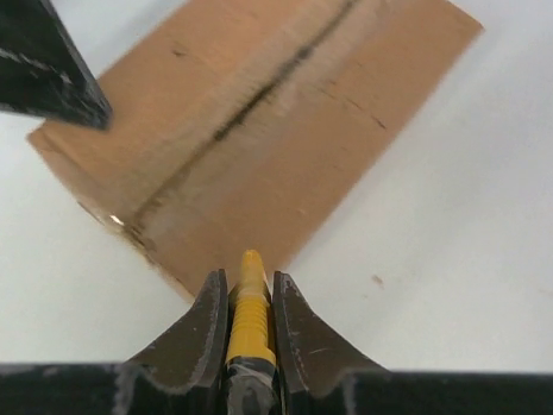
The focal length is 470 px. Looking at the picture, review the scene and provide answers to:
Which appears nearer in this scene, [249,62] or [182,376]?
[182,376]

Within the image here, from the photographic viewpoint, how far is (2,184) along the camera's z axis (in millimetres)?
360

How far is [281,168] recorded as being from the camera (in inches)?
10.91

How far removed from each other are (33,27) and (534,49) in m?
0.436

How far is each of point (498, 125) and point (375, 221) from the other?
0.150m

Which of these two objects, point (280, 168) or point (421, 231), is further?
point (421, 231)

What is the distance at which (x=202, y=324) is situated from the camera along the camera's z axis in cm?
9.8

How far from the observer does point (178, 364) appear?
75 mm

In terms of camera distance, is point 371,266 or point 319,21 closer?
point 319,21

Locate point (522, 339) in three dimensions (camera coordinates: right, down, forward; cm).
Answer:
(19.0, 10.2, 36.0)

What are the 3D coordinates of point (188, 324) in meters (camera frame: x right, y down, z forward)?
(-0.019, 0.025, 0.097)

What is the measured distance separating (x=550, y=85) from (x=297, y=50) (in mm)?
273

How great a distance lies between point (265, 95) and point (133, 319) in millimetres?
186

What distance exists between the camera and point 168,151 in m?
0.274

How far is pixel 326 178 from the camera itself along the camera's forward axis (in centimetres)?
27.7

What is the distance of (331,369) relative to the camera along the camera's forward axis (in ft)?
0.242

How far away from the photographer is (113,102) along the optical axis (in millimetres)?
281

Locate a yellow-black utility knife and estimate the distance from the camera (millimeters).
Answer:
(250, 310), 110 millimeters
